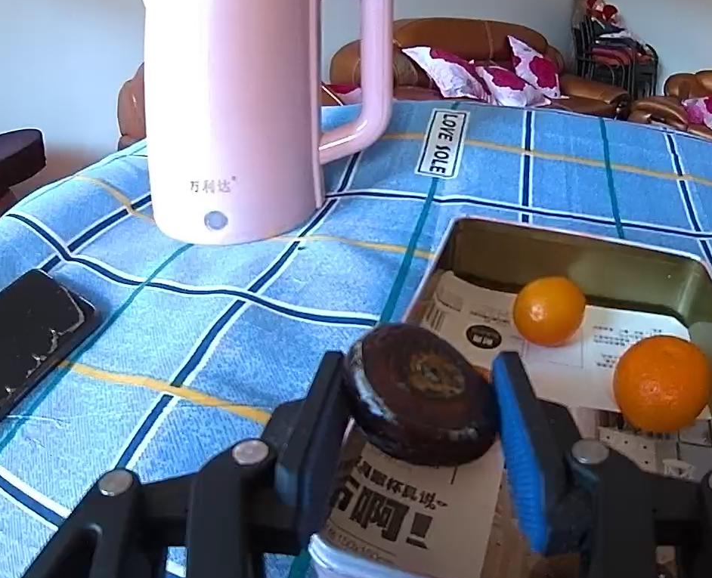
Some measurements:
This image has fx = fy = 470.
- camera-to-point (534, 316) distance: 0.2 metres
- point (330, 71) distance to camera: 2.4 metres
- point (644, 31) distance from lens: 3.1 metres
- real distance point (516, 126) to point (534, 316): 0.3 metres
- point (701, 56) range from camera: 2.8 metres
- depth reading for point (516, 126): 0.4 metres
- point (400, 7) depth from viewpoint: 2.4 metres
